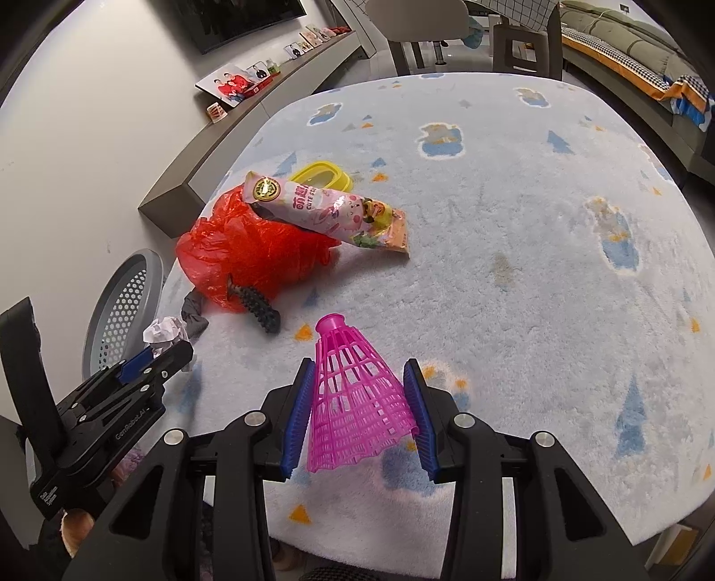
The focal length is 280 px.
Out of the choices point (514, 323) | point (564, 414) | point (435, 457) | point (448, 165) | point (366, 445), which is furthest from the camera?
point (448, 165)

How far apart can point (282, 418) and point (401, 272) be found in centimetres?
14.7

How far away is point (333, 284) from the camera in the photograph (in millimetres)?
215

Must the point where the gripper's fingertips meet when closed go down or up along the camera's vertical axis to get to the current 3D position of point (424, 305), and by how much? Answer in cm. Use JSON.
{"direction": "up", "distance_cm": 3.6}

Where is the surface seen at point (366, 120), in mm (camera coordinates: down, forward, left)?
(-267, 332, -11)

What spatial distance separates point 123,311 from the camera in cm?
39.4

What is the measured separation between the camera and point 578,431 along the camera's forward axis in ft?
0.38

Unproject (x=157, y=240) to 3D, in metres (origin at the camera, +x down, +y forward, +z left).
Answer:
(-0.246, 0.813, 0.761)

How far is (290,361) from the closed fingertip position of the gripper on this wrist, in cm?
8.4

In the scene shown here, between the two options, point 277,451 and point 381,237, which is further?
point 381,237

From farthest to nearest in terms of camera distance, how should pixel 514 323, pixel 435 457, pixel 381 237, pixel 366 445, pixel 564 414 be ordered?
pixel 381 237, pixel 514 323, pixel 564 414, pixel 366 445, pixel 435 457

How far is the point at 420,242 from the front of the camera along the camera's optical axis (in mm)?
209

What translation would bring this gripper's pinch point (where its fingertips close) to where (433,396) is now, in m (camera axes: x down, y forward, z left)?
(-0.004, -0.039, -0.025)

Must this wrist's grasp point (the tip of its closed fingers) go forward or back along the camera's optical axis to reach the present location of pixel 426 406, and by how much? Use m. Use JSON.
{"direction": "back", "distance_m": 0.043}

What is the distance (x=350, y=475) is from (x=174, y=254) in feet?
3.55

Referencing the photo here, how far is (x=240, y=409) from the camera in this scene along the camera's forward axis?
18.9 cm

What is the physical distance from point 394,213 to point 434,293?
68 millimetres

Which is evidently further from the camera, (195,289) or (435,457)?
(195,289)

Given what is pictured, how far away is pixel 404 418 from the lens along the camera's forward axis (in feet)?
0.31

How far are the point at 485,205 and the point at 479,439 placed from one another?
0.665 feet

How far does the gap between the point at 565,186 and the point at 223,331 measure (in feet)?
1.16

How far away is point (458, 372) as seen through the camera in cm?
15.8

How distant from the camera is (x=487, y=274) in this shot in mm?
180

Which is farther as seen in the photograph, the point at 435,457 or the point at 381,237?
the point at 381,237

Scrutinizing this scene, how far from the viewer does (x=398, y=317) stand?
187 mm

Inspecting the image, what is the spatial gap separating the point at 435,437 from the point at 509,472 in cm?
2.7

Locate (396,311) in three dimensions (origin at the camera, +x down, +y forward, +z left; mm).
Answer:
(4, 189, -26)
